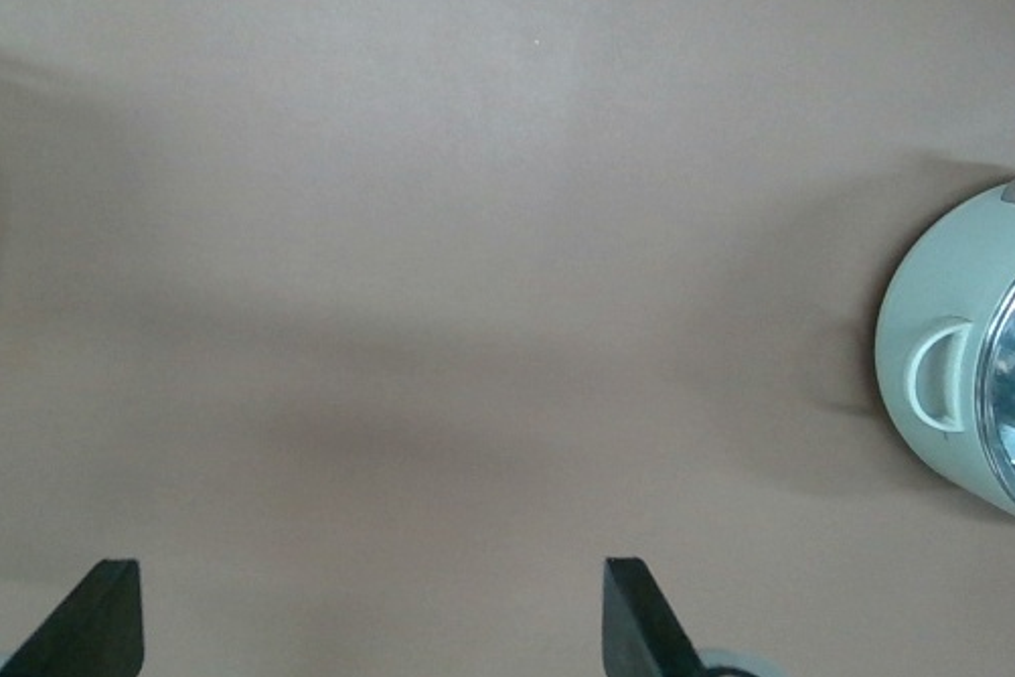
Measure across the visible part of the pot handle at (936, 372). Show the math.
Actual size ≈ 7.2 cm
Edge pixels: (932, 427), (940, 320)
Size in pixels = √((940 − 932)² + (427 − 320)²) = 107 px
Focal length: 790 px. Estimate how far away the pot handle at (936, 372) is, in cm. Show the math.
Depth = focal length × actual size ÷ size in pixels = 790 × 7.2 ÷ 107 = 53.2 cm
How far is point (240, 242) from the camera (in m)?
0.61
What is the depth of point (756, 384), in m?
0.62
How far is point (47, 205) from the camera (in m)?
0.60
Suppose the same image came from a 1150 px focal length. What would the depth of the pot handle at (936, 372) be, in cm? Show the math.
Depth = focal length × actual size ÷ size in pixels = 1150 × 7.2 ÷ 107 = 77.4 cm
